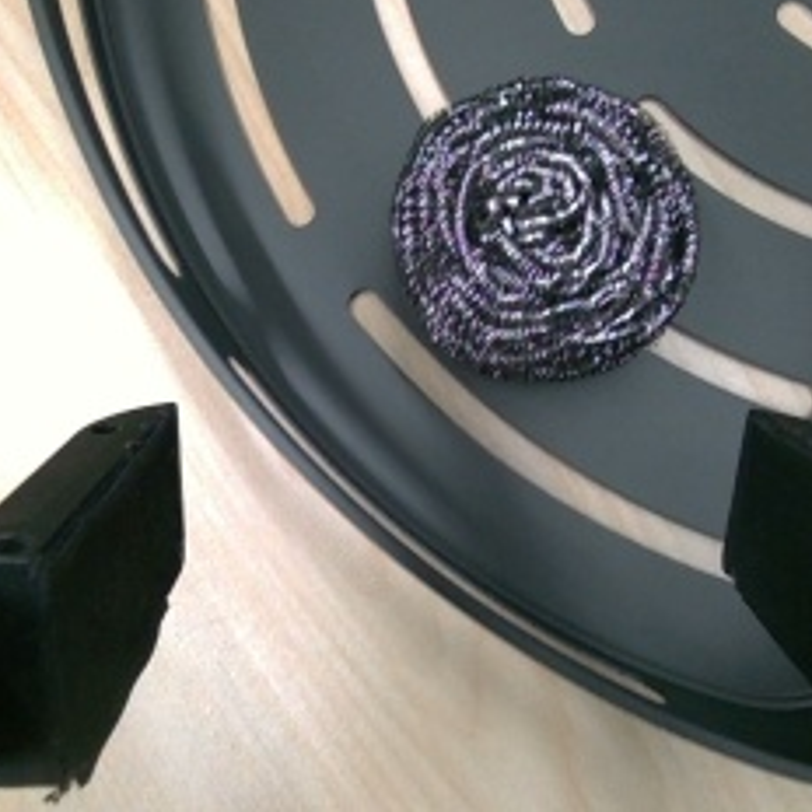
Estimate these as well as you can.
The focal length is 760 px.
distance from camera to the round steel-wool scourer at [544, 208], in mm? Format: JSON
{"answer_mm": 140}
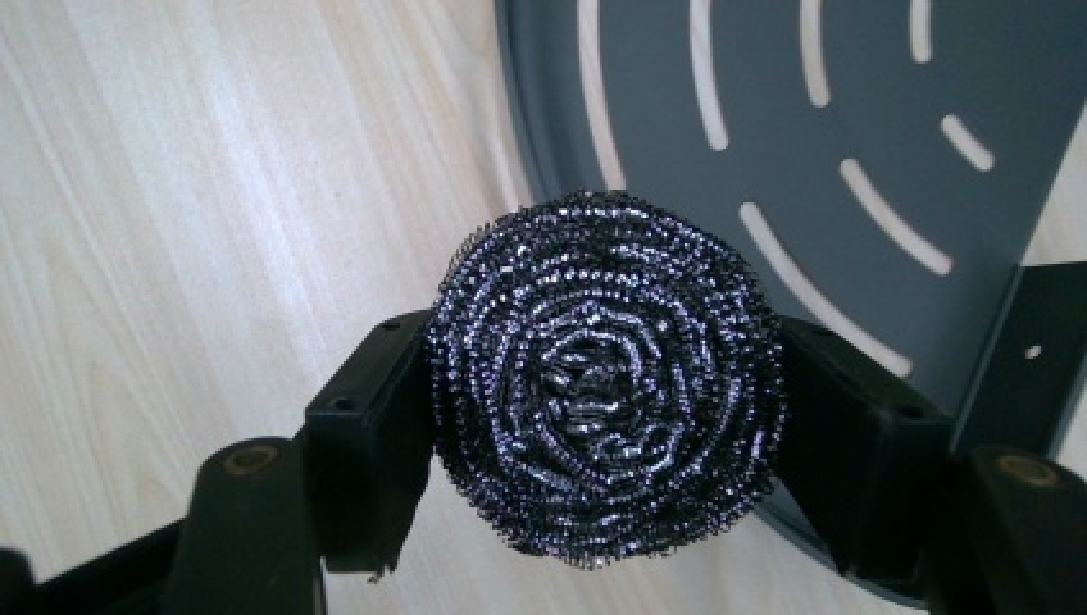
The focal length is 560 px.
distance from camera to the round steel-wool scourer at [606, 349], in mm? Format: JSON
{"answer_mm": 80}
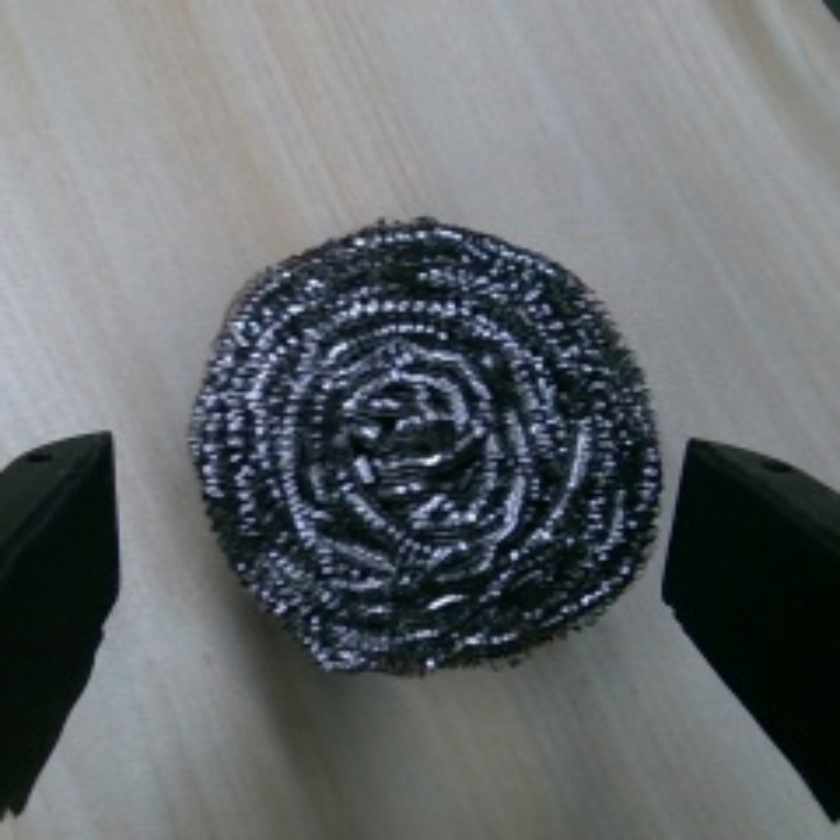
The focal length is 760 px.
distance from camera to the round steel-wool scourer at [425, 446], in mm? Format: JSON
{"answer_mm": 90}
